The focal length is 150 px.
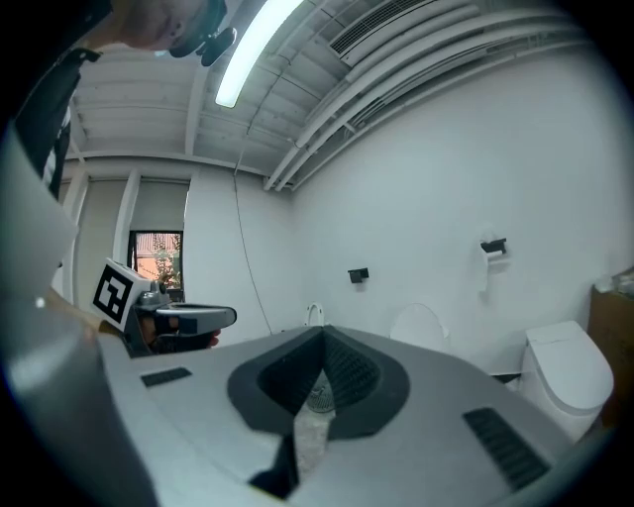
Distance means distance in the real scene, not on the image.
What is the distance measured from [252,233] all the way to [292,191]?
107.8cm

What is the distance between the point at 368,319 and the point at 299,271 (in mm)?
1262

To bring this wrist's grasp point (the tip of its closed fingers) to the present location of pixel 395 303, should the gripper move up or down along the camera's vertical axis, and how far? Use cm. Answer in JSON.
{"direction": "down", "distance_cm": 41.1}

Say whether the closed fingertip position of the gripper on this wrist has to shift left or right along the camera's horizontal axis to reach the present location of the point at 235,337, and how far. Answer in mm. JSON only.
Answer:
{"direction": "left", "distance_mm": 1027}

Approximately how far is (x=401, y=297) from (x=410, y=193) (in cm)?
90.7

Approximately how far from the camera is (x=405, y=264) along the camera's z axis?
3.863 feet

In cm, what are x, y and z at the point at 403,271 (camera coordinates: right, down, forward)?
(71.4, 16.9, 118.8)

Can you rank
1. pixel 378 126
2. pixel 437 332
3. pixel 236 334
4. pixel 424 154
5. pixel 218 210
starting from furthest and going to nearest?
pixel 218 210 → pixel 236 334 → pixel 378 126 → pixel 424 154 → pixel 437 332

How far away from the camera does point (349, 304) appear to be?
5.343 feet

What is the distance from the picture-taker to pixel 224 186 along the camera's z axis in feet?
6.106

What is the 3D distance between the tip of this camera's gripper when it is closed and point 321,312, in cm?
147.0

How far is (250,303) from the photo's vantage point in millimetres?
1752

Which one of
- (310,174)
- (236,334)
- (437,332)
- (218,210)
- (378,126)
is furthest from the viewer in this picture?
(310,174)

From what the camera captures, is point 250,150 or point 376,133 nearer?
point 376,133

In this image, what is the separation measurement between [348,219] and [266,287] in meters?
1.384

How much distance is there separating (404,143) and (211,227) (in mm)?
2354

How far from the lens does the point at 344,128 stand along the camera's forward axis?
1508mm

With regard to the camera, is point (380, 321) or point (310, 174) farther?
point (310, 174)

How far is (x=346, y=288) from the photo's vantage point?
65.57 inches

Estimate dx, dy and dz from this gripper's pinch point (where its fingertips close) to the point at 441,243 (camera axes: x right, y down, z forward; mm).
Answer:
(926, -123, 853)

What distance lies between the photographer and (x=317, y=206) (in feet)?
6.641

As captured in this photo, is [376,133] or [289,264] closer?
[376,133]

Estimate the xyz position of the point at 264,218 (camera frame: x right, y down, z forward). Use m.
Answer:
(-0.863, -0.516, 2.157)

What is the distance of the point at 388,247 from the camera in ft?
4.239

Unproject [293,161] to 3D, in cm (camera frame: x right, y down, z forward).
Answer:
(-38.5, -128.5, 191.6)

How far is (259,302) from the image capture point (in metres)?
1.826

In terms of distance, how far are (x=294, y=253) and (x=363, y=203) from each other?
1.318 m
